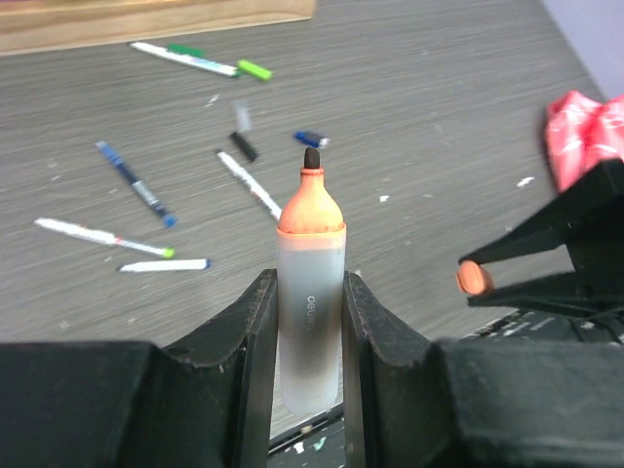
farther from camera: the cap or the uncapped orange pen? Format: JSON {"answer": "cap"}
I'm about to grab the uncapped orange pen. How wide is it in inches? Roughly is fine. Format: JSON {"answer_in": 1}
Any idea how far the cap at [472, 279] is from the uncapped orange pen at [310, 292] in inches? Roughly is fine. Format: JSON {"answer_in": 7}
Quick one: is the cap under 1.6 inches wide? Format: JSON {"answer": true}
